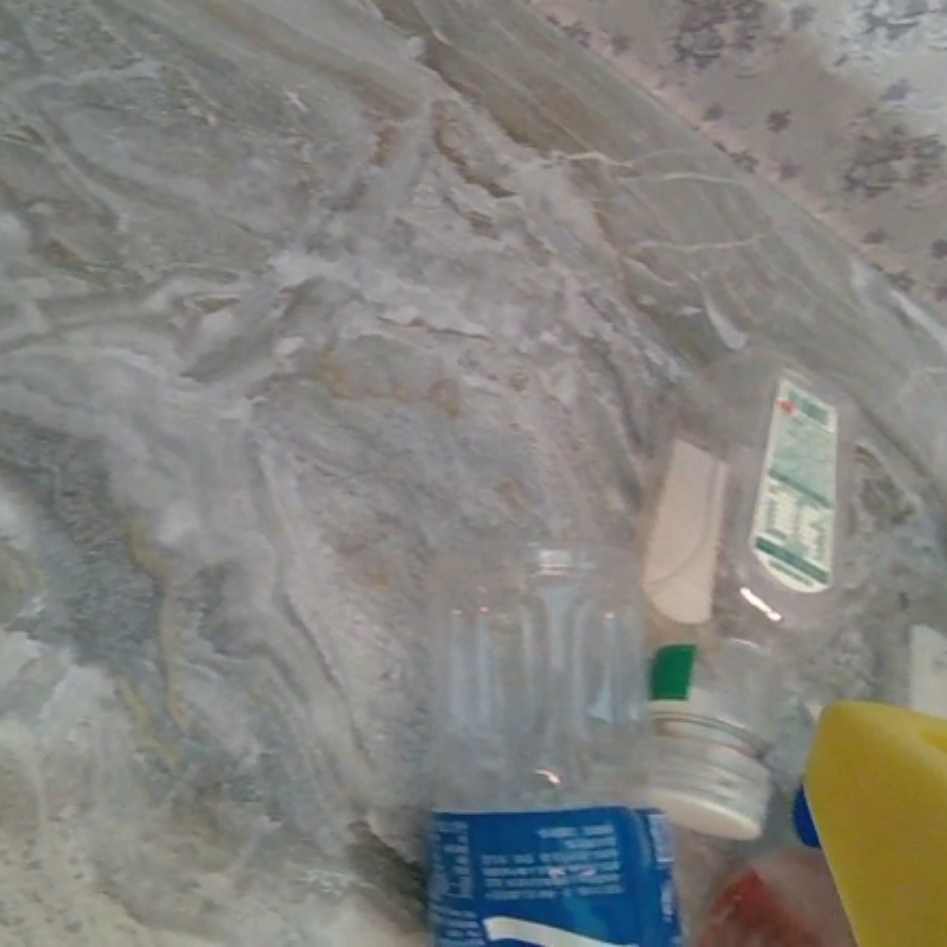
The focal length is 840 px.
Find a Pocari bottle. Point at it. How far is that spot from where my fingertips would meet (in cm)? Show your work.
Where the fingertips would meet: pixel (396, 750), depth ≈ 9.3 cm
Pocari bottle: pixel (548, 856), depth ≈ 20.3 cm
Ahead = object depth - fingertip depth = 20.3 - 9.3 = 11.0 cm
Right of the fingertips ≈ 3.9 cm
Down from the fingertips ≈ 6.7 cm
Straight-line distance = √(ahead² + right² + down²) = √(11.0² + 3.9² + 6.7²) = 13.5 cm
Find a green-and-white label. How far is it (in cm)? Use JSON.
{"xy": [794, 509], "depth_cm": 27.5}
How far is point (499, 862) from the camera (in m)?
0.205
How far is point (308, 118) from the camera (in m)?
0.339
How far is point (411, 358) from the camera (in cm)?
31.4
